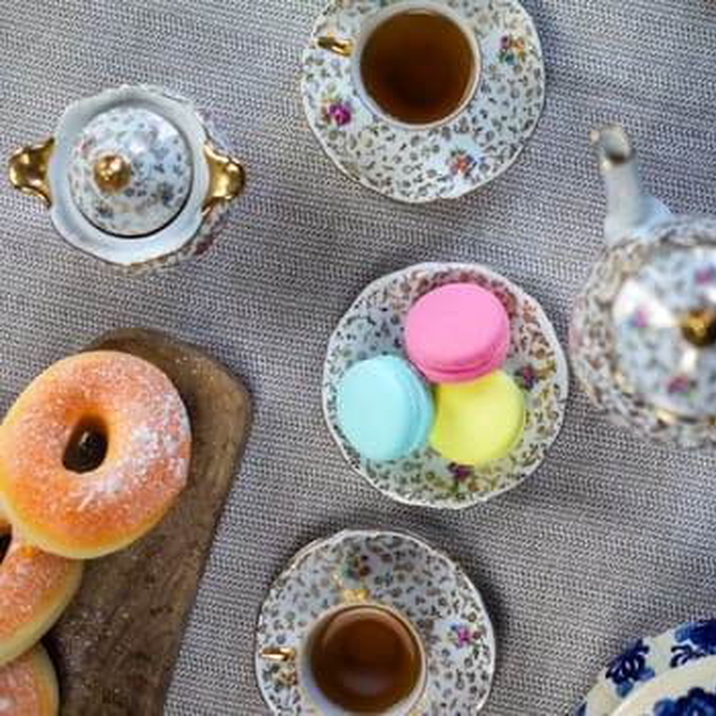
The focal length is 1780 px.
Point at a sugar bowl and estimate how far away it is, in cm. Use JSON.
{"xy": [133, 176], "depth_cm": 79.6}
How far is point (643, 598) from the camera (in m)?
0.872
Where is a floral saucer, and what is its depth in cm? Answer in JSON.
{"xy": [520, 363], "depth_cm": 86.5}
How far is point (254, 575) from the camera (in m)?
0.880
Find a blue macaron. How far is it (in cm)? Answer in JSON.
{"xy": [383, 408], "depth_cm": 82.0}
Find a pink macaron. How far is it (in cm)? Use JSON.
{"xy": [457, 334], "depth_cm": 82.2}
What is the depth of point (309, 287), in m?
0.880
